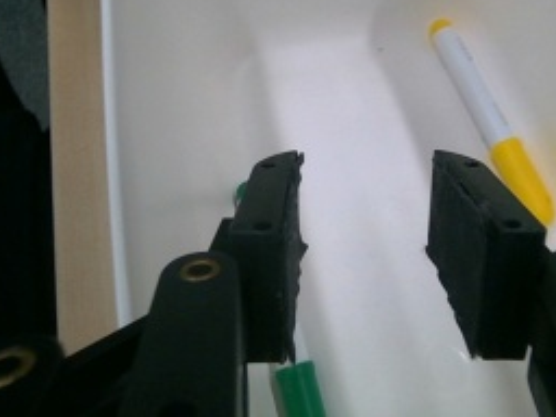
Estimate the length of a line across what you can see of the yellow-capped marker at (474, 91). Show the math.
Real size ≈ 13.3 cm
Edges: (436, 20), (546, 224)
Size in the image = √((546 − 436)² + (224 − 20)²) = 232 px
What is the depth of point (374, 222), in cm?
24.0
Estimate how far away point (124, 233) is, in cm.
8.9
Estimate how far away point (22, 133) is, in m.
0.332
